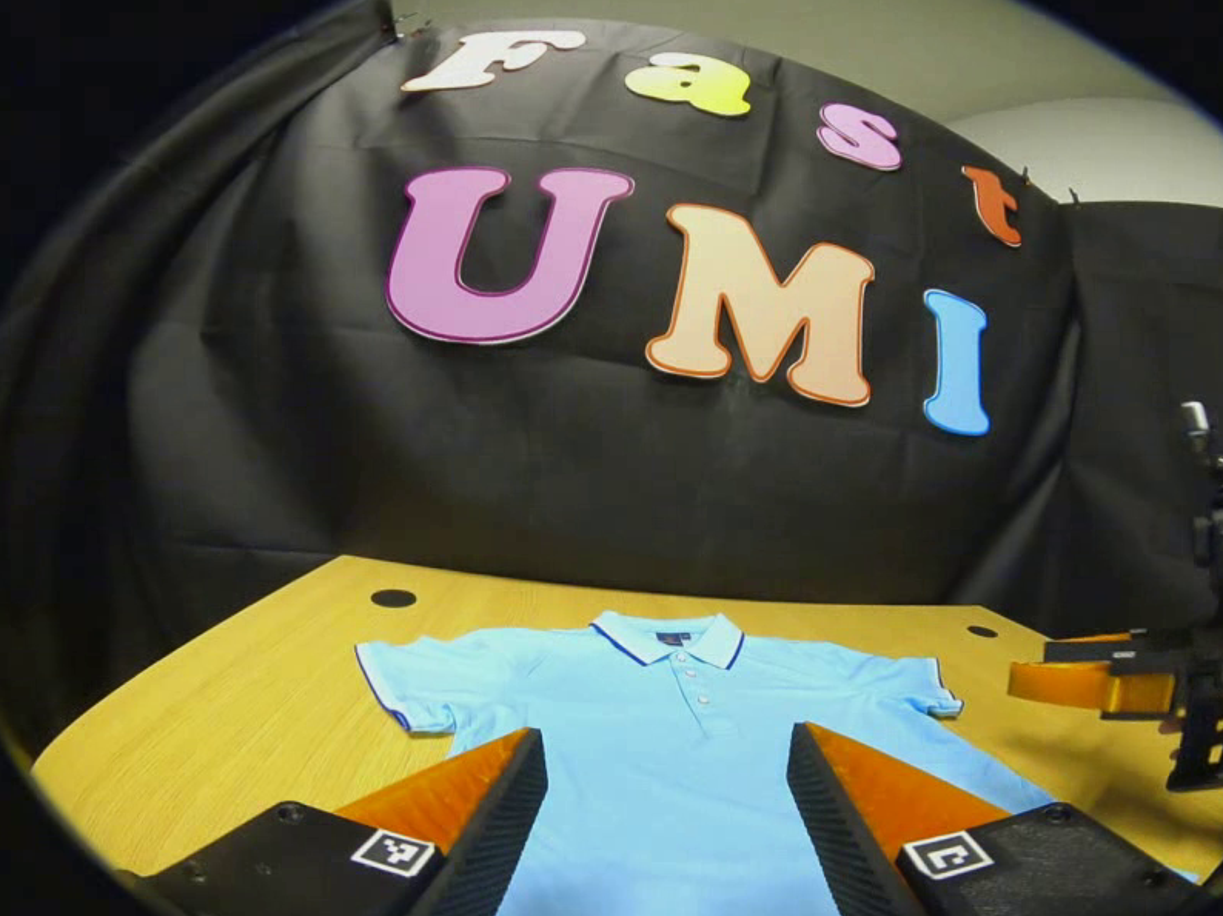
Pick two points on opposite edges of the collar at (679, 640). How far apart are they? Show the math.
Actual span ≈ 13.9 cm
Opposite edges: (605, 638), (742, 642)
Span in pixels = √((742 - 605)² + (642 - 638)²) = 137 px
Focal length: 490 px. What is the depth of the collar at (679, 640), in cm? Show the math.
Depth = focal length · actual span / span in pixels = 490 · 13.9 / 137 = 49.7 cm
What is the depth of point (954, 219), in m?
0.61
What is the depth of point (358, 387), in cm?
52.3
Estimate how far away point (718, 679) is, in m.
0.42
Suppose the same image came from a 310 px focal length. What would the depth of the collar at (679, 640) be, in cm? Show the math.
Depth = focal length · actual span / span in pixels = 310 · 13.9 / 137 = 31.5 cm
